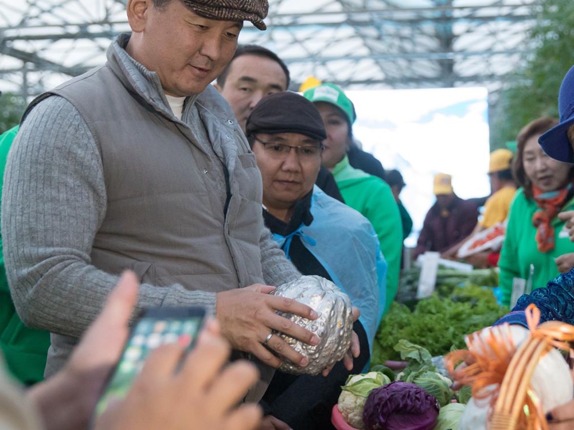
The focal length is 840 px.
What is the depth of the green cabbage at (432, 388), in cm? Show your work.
Endpoints: (420, 373), (451, 400)
Real span ≈ 13.4 cm
Span in pixels = √((451 − 420)² + (400 − 373)²) = 41 px
Depth = focal length × real span / span in pixels = 840 × 13.4 / 41 = 274.5 cm
